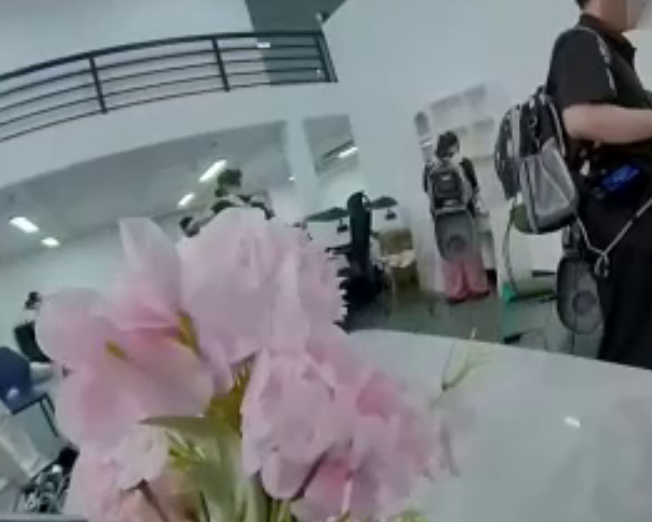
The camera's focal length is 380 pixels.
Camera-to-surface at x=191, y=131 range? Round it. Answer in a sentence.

The picture puts the surface at x=191, y=131 at a depth of 409 cm.

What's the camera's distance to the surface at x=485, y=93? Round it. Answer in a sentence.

The scene depth at the surface at x=485, y=93 is 332 cm.

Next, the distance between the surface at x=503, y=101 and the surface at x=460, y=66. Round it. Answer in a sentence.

distance from the surface at x=503, y=101 to the surface at x=460, y=66 is roughly 56 cm

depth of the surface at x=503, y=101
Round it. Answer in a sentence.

From the look of it, the surface at x=503, y=101 is 320 cm from the camera.

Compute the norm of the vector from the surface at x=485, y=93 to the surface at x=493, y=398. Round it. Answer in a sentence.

In the real scene, the surface at x=485, y=93 and the surface at x=493, y=398 are separated by 355 cm, point to point.

